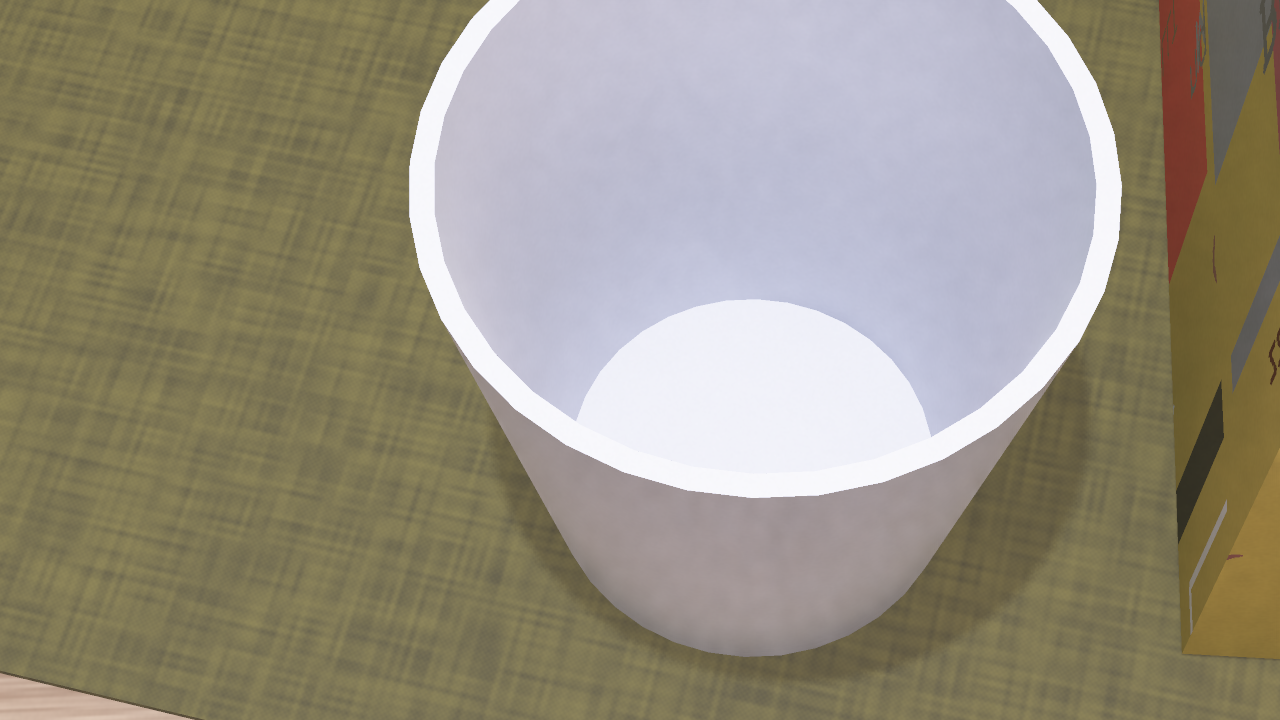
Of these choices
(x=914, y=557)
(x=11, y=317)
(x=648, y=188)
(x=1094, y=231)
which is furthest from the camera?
(x=11, y=317)

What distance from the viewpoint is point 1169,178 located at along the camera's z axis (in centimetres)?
38.8

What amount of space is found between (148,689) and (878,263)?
0.402 feet

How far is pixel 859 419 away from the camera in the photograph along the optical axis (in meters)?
0.371

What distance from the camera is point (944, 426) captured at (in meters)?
0.362

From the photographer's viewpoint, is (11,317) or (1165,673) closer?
(1165,673)

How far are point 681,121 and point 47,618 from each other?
4.64 inches

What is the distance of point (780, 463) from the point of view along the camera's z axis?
0.368 metres

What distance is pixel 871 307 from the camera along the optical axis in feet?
1.218

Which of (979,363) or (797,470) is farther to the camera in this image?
(797,470)

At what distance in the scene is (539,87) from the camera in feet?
1.063

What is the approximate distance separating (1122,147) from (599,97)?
103 millimetres

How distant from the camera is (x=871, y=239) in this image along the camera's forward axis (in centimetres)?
36.0

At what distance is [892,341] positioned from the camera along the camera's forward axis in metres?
0.372

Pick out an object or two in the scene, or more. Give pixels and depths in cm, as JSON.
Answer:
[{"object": "cup", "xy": [762, 281], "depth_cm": 37.7}]

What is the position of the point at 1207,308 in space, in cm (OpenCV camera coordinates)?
(8.0, -0.7, 34.9)

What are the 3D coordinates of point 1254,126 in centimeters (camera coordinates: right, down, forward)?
(8.0, -3.0, 32.1)
